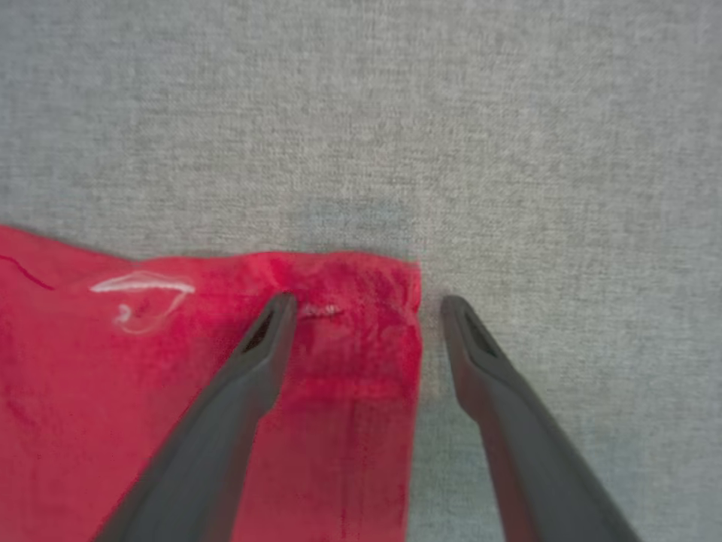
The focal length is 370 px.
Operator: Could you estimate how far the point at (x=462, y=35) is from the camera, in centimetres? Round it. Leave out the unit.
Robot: 10
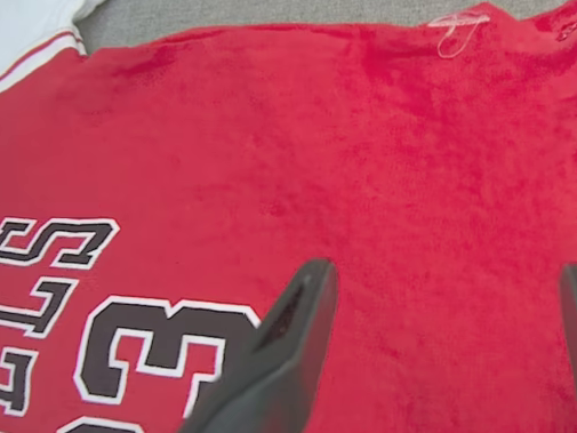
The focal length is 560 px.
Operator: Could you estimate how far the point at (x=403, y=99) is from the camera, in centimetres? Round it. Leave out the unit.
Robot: 23
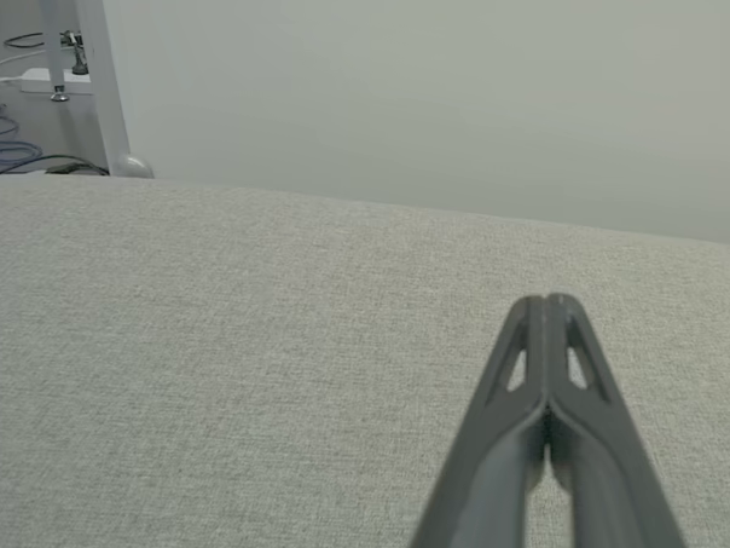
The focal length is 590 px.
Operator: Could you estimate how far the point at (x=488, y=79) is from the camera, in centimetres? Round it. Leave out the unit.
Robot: 61
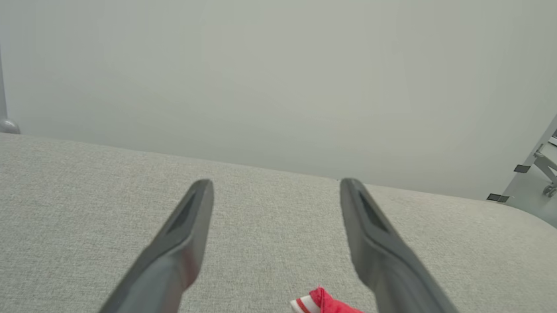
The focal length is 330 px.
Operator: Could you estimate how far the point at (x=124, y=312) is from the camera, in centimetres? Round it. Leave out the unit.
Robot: 6
